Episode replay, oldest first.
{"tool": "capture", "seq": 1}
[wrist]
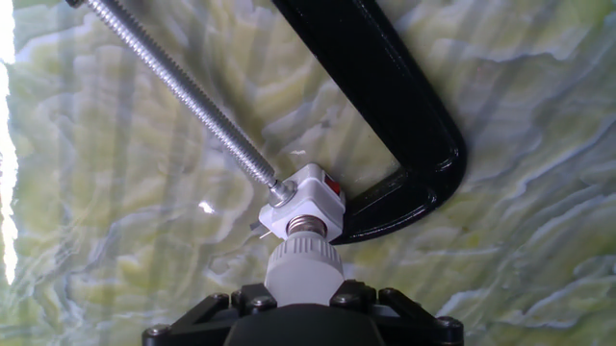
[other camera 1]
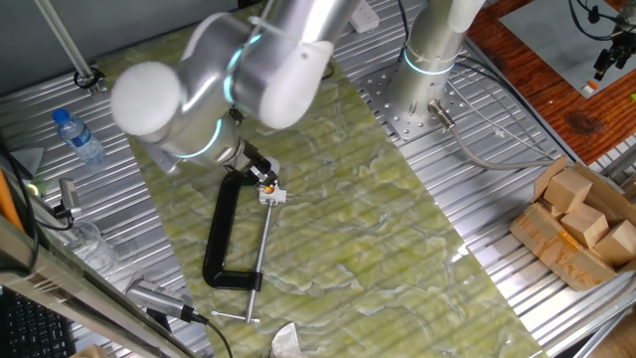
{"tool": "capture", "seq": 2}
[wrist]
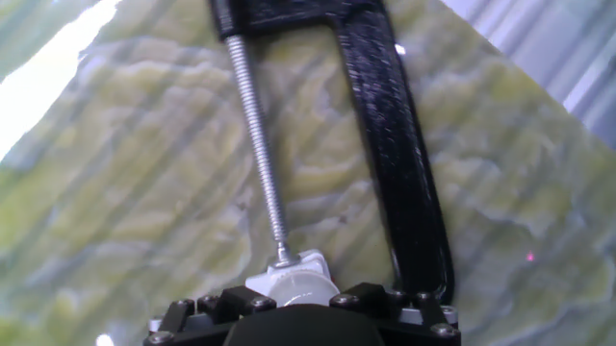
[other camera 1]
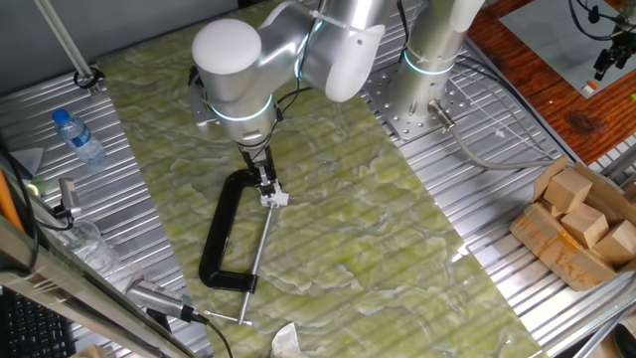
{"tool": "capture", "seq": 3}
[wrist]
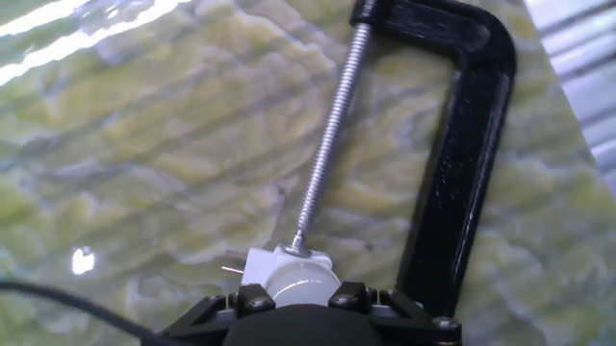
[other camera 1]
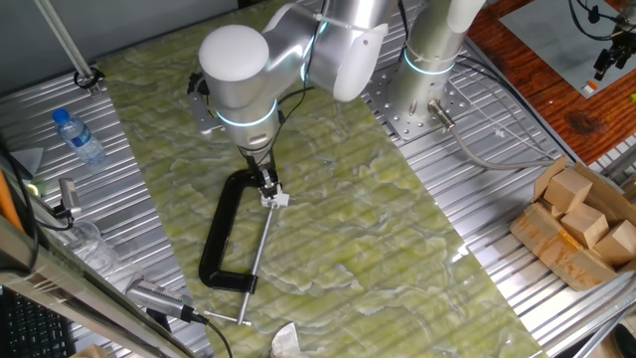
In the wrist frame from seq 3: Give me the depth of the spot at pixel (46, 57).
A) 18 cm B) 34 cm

B

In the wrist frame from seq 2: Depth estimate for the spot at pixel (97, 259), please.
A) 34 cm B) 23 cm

A

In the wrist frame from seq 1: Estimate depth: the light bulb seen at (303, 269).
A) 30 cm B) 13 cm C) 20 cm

C

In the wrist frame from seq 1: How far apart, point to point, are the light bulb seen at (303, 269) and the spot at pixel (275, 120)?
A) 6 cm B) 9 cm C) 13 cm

C

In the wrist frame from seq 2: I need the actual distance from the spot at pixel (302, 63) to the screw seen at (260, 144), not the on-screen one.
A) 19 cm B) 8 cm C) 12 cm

B

